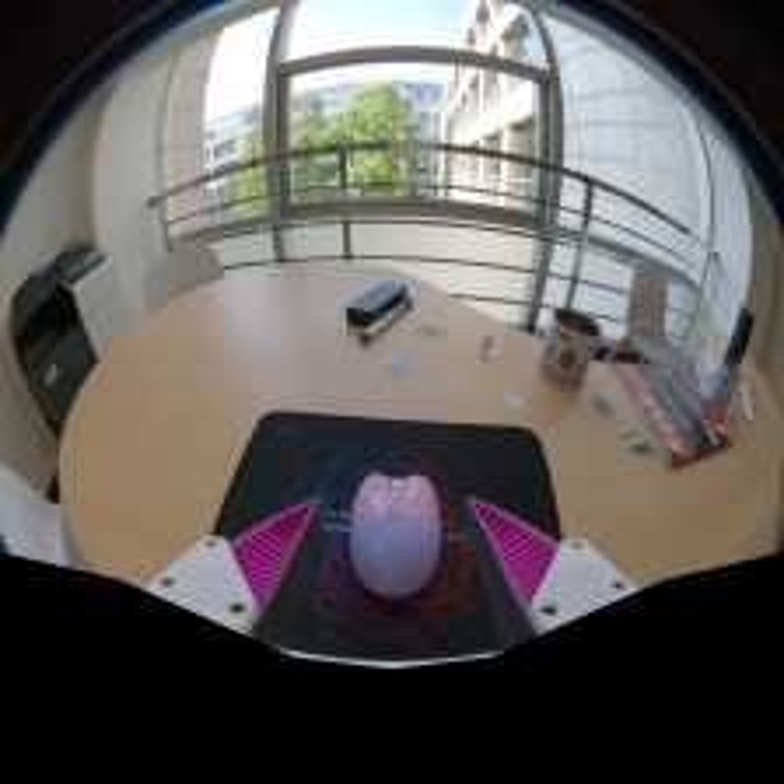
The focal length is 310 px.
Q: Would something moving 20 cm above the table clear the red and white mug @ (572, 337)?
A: Yep
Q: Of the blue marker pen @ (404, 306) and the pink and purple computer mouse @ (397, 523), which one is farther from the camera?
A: blue marker pen
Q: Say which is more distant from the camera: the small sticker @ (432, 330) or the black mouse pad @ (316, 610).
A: small sticker
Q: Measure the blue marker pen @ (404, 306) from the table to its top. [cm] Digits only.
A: 1.5
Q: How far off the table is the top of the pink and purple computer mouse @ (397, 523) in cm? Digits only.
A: 4.0
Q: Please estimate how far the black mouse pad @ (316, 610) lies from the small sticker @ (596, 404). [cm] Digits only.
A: 38.8
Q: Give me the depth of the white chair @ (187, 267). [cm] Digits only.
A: 89.9
